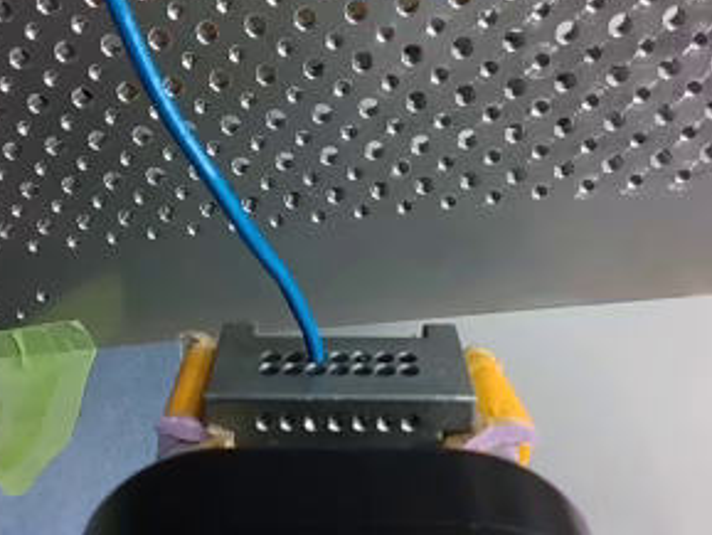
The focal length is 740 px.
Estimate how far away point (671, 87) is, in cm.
30.2
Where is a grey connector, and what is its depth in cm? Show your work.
Position in the image: (341, 410)
Edges: (208, 384), (471, 384)
Size in pixels = 471 - 208 = 263 px
True size ≈ 4.0 cm
Distance = focal length * true size / size in pixels = 740 * 4.0 / 263 = 11.3 cm
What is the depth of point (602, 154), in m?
0.32
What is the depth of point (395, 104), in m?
0.31
